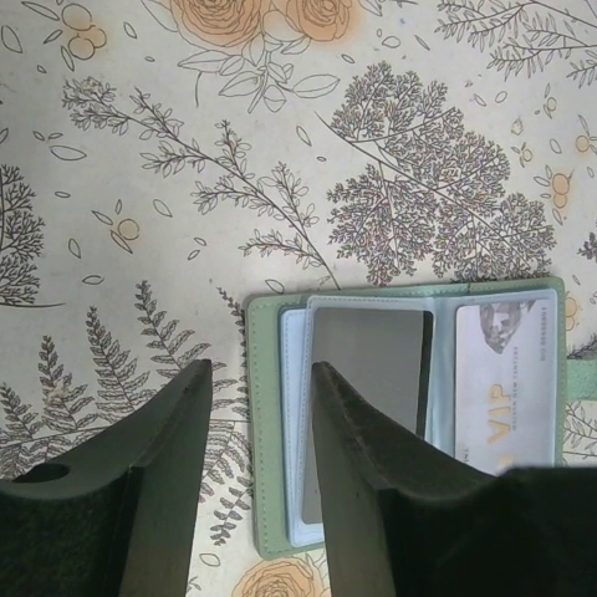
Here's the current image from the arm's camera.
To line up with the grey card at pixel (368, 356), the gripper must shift right.
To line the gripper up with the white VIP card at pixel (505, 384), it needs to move 10.6 centimeters right.
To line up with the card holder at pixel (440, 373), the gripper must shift right.
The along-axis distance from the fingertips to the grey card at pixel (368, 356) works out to 4.0 centimeters.
